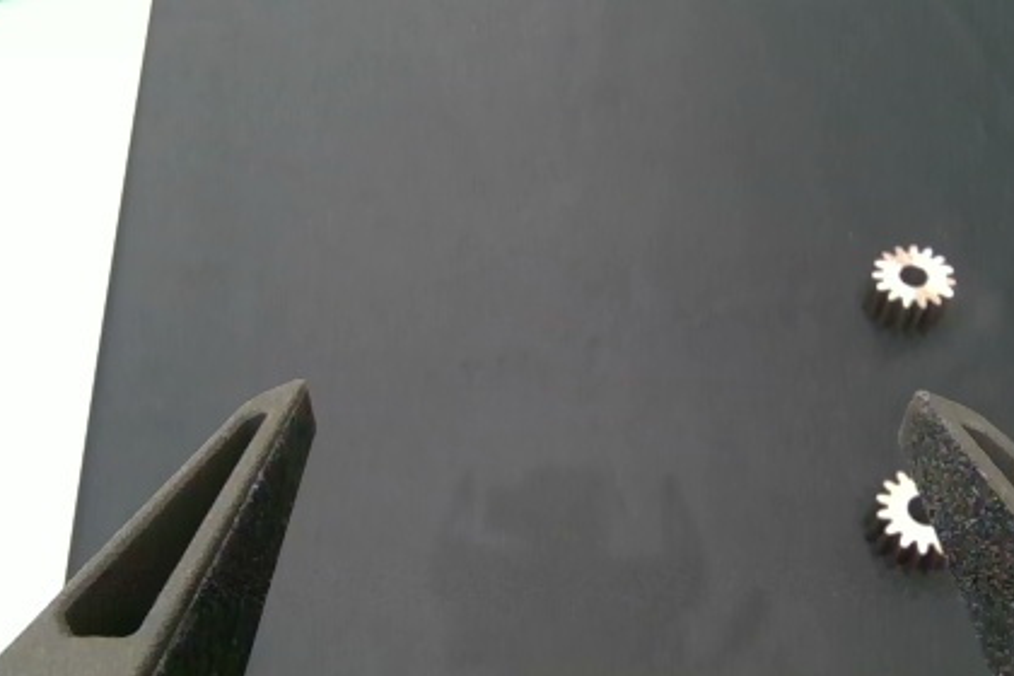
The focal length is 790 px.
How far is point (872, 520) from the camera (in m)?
0.36
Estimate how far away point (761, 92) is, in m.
0.53
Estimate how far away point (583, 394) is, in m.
0.43
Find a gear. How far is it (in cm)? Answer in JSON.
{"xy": [899, 529], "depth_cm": 35.2}
